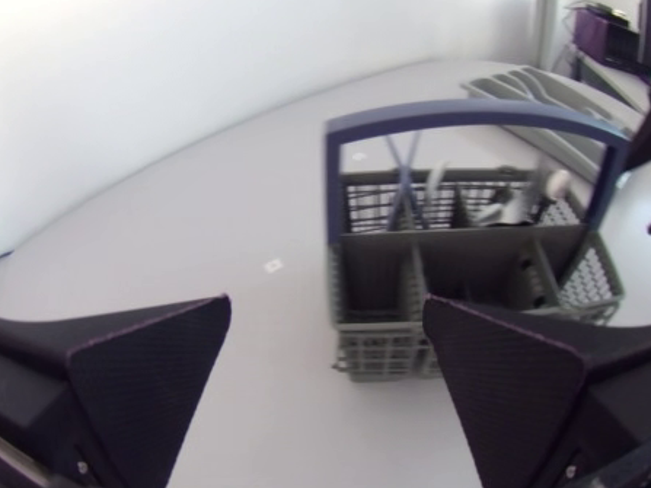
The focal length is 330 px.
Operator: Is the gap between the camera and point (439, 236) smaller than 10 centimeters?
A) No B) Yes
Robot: A) No
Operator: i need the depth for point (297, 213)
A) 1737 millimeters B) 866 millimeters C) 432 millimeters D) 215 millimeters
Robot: C) 432 millimeters
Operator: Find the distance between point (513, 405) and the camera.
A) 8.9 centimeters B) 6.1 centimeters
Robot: B) 6.1 centimeters
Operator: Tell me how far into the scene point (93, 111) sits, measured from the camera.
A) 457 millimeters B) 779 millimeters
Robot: A) 457 millimeters
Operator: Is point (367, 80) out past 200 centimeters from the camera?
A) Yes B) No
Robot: B) No
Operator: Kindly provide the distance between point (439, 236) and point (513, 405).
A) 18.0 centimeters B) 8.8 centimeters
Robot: A) 18.0 centimeters
